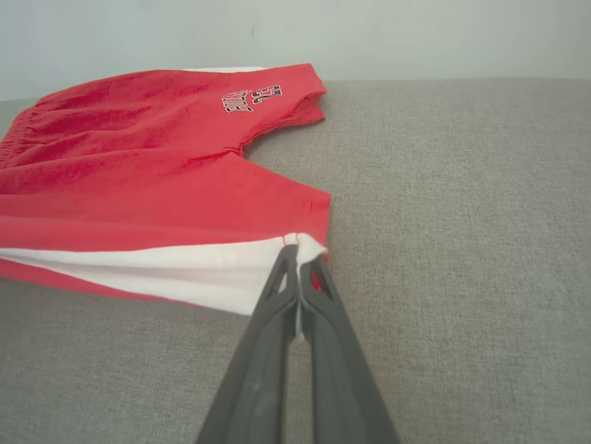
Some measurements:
I'm trying to tell which is farther from the camera, the point at <283, 175> or the point at <80, 19>. It's the point at <80, 19>.
Tell me the distance from the viewpoint to the point at <239, 174>. (Unit: mm) It's about 250 millimetres away.
Which is further into the scene, the point at <62, 237> or the point at <126, 171>? Farther: the point at <126, 171>
The red cloth seen at <132, 148> is it farther from camera than the point at <530, 337>? yes
Distance, the red cloth seen at <132, 148> to the point at <126, 171> in mm? Estimated: 39 millimetres.
How far is the point at <239, 174> from the point at <530, 337> in mm? Looks like 226 millimetres.
how about the point at <479, 388>, is it farther than 80 millimetres from the camera yes
